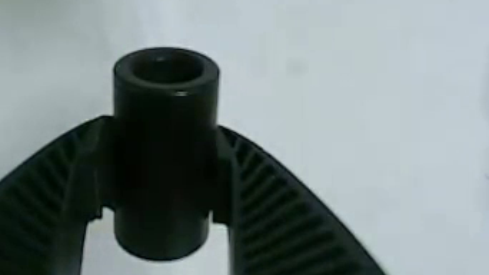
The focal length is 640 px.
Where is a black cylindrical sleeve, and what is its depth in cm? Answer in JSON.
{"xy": [166, 90], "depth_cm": 12.1}
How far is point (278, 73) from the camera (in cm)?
18.5
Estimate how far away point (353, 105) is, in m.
0.188
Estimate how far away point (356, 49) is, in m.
0.183
